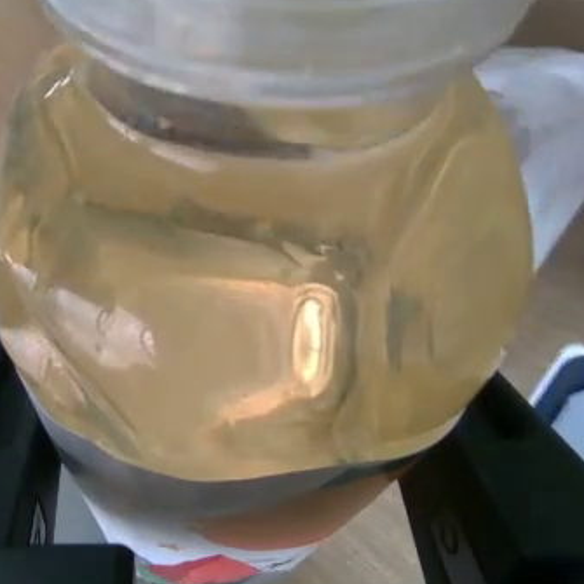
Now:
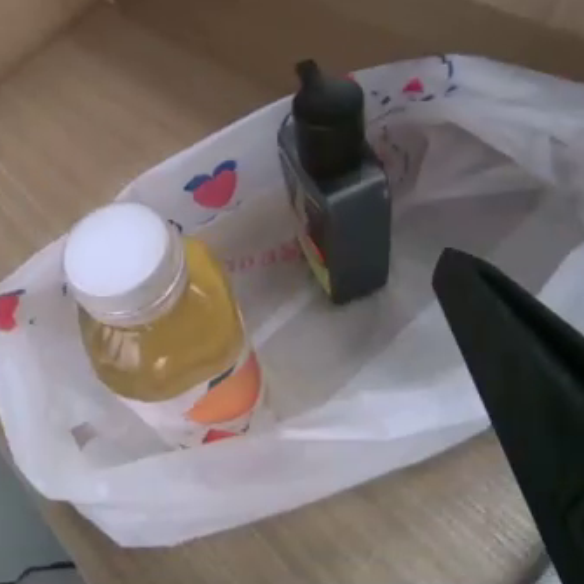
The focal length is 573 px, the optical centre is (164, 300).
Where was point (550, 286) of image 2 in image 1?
hidden
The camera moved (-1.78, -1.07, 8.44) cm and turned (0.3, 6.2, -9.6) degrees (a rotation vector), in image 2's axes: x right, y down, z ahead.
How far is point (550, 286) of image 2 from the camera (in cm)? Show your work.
Same point in image 1: hidden, so can't triangulate
Estimated depth ~ 25.8 cm
